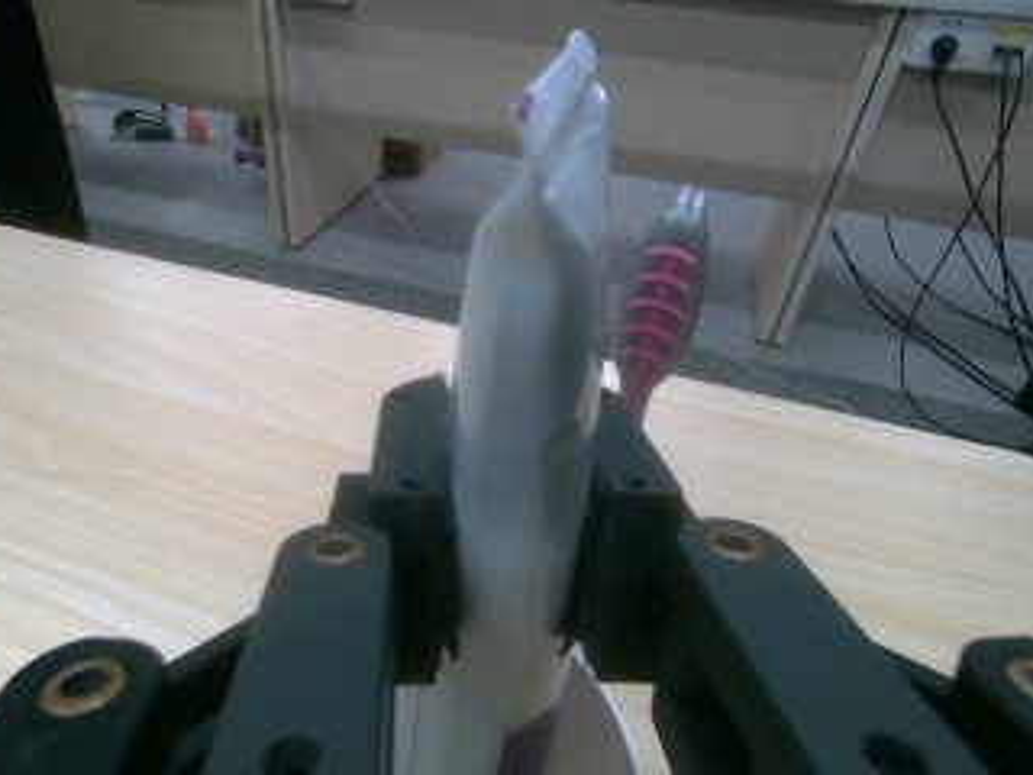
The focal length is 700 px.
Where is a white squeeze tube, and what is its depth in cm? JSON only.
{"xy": [524, 382], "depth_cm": 7.0}
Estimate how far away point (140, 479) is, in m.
0.312
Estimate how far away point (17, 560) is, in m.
0.276
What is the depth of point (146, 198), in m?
2.040
